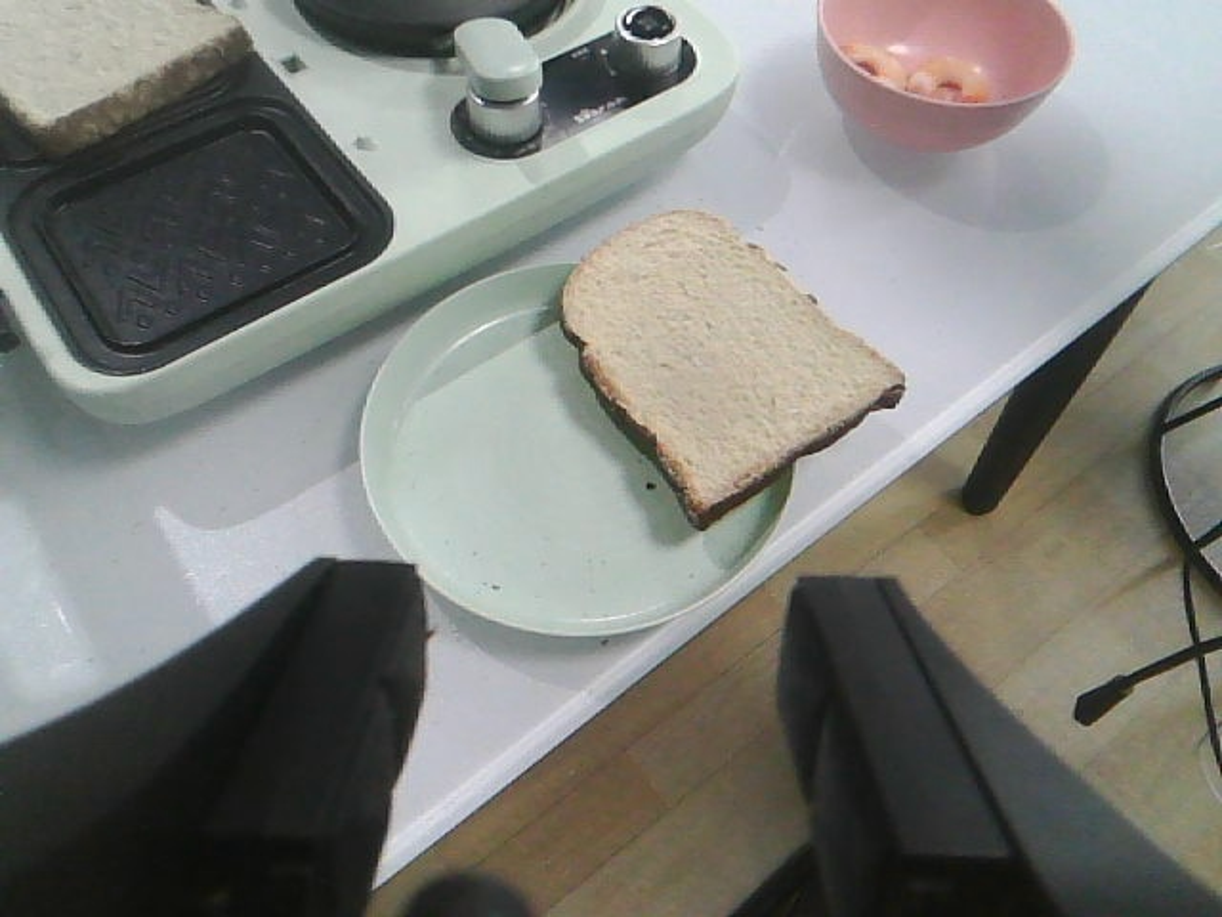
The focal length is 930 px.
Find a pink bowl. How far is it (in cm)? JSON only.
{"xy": [1020, 39], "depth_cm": 52.3}
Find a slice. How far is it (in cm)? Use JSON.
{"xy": [718, 362], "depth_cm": 40.2}
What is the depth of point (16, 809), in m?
0.067
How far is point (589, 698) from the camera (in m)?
0.362
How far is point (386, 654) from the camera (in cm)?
9.6
